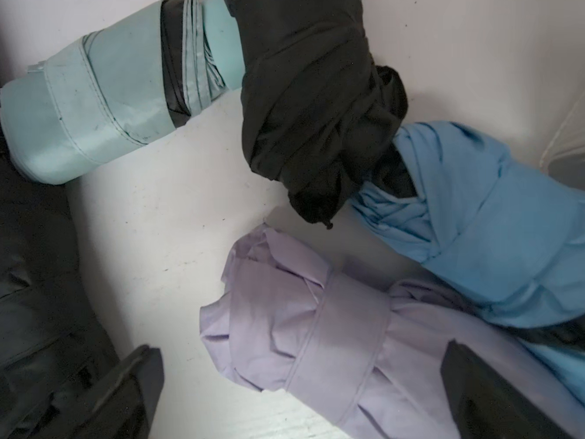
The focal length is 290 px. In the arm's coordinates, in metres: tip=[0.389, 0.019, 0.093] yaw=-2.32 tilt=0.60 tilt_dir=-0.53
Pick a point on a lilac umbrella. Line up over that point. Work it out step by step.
Lilac umbrella: pixel (301, 340)
Going straight down, the gripper lands at: (310, 328)
Gap right in the image ≈ -0.004 m
Gap up in the image ≈ -0.005 m
Image right, in the arm's axes = (cos(yaw), sin(yaw)) = (cos(-2.32), sin(-2.32)) = (-0.681, -0.732)
Image up, in the arm's axes = (-sin(yaw), cos(yaw)) = (0.732, -0.681)
Move = gap right · image right + gap up · image up = -0.004 · (-0.681, -0.732) + (-0.005) · (0.732, -0.681) = (-0.001, 0.006) m
Goal = tip + move = (0.389, 0.019) + (-0.001, 0.006) = (0.388, 0.025) m
Distance to move = √((-0.001)² + 0.006²) = 0.006 m
Lined up before moving (within 0.02 m)? 0.006 < 0.02, so yes
